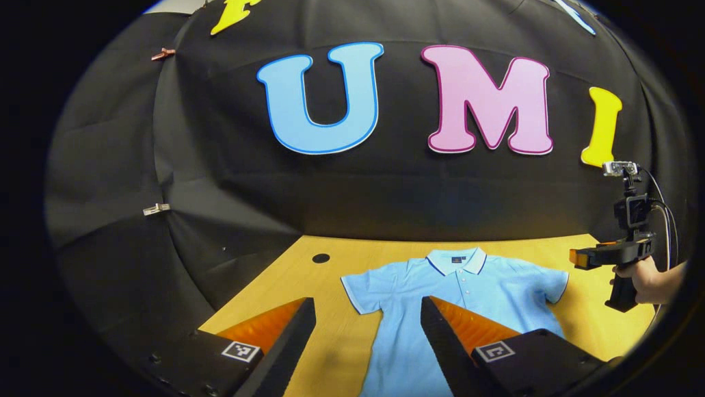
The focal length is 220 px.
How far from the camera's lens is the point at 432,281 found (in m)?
0.471

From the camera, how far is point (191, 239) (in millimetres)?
590

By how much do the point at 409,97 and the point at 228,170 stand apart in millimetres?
578

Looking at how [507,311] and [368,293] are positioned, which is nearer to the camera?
[507,311]

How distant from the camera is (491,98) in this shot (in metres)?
0.382

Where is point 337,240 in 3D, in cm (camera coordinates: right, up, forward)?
(-5.1, -15.7, 71.8)

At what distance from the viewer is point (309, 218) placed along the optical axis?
0.684 m

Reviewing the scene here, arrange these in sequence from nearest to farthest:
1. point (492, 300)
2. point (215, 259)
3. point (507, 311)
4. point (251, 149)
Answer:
point (507, 311) → point (492, 300) → point (251, 149) → point (215, 259)

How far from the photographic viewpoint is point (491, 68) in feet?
1.148

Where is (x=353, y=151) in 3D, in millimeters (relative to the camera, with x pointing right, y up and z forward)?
(2, 129, 526)

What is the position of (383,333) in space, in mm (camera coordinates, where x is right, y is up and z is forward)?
(50, -276, 326)

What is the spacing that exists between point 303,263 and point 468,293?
17.35 inches

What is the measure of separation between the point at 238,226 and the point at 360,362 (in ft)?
1.986

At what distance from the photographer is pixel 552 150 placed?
382mm

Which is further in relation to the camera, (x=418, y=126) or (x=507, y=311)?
(x=418, y=126)

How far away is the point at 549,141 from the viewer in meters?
0.374

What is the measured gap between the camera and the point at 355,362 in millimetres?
267

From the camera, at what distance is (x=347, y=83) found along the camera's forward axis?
17.67 inches

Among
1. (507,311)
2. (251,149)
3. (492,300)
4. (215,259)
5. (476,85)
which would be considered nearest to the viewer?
(507,311)

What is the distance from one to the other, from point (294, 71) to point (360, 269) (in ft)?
1.979

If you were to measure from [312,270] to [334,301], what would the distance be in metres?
0.143

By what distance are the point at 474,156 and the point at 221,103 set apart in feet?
2.395
